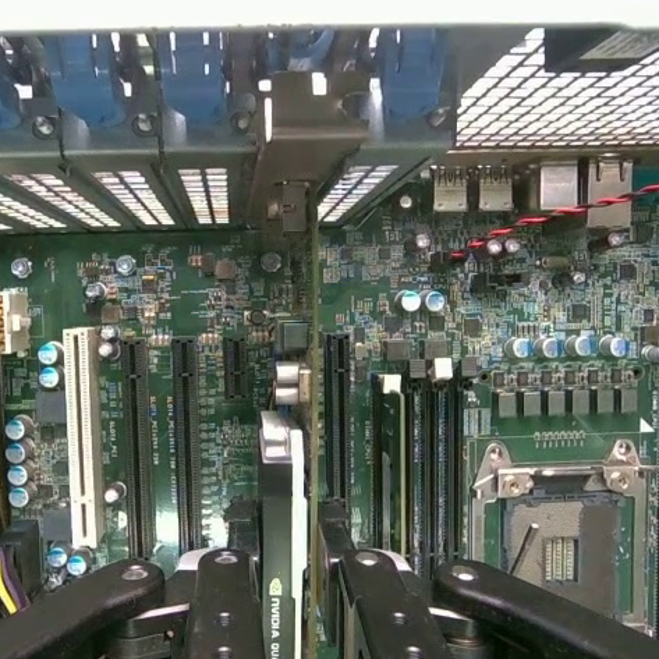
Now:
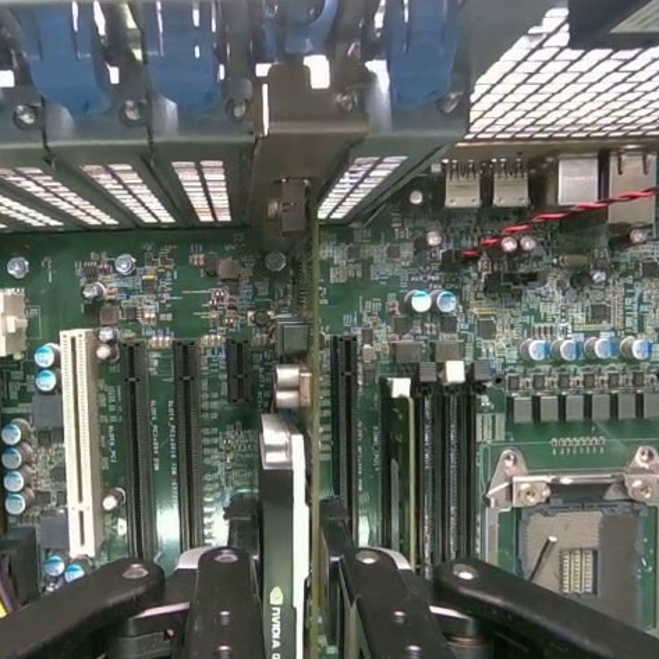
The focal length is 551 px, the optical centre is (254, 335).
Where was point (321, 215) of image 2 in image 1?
[318, 217]
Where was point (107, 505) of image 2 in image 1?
[109, 498]
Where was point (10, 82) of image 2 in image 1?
[29, 95]
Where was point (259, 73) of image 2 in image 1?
[262, 88]
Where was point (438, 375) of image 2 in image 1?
[427, 372]
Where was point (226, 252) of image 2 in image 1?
[223, 253]
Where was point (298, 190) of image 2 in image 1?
[299, 192]
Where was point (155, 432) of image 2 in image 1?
[154, 428]
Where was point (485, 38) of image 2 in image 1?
[470, 57]
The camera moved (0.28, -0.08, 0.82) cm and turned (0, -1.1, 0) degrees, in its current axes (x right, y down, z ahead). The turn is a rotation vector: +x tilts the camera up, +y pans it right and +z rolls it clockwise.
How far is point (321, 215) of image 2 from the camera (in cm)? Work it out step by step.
Same point in image 1: (318, 217)
Lens distortion: small
Corrected for the turn = (318, 217) rotated by (0, 1.1, 0) degrees = (329, 217)
Shift in x = 329 - 321 = 8 px, too small to triangulate
Depth: about 19.3 cm
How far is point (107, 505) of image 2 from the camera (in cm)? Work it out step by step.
Same point in image 1: (109, 498)
Lens distortion: small
Corrected for the turn = (109, 498) rotated by (0, 1.1, 0) degrees = (120, 497)
Shift in x = 120 - 107 = 13 px
Pixels from centre = 120 - 254 = -134 px
Depth = (focal length * move right - pixels from centre * move ahead) / shift = (551 * 0.28 - (-134) * 0.82) / 13 = (154.28 - (-109.88)) / 13 = 264.16 / 13 = 20.3 cm
